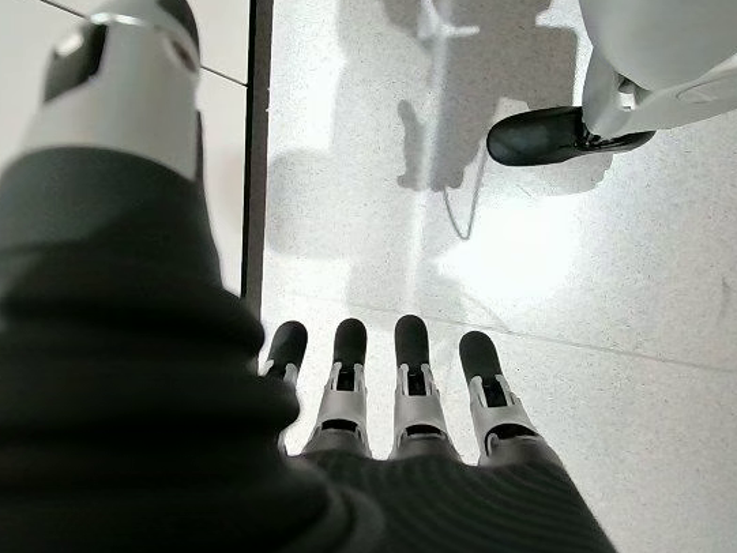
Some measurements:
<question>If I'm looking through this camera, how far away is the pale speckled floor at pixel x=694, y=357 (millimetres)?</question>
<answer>Depth: 555 mm.</answer>
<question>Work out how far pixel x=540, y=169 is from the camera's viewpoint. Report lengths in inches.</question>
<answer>21.6 in.</answer>
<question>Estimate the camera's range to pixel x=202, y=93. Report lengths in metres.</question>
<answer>Looks like 0.477 m.</answer>
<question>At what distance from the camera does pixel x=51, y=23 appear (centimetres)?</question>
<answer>Around 31.4 cm.</answer>
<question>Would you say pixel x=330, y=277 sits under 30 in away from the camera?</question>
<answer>Yep.</answer>
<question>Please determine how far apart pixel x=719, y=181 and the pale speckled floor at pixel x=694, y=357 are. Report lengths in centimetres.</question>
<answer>Around 21.4 cm.</answer>
